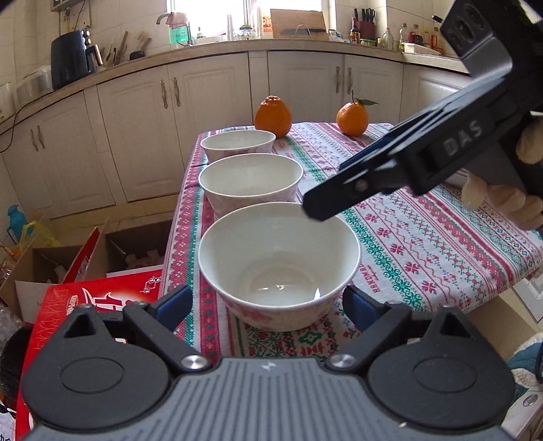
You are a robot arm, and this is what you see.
[request] Can you tell how far the point at 321,339 is from the camera?
[reply] 162 millimeters.
[request] farther from camera: the point at 442,88 or the point at 351,74?
[reply] The point at 351,74.
[request] Report the depth value at the point at 130,72.
[reply] 859 millimeters.
[request] which is nearer, the point at 249,199 or the point at 360,164
[reply] The point at 360,164.
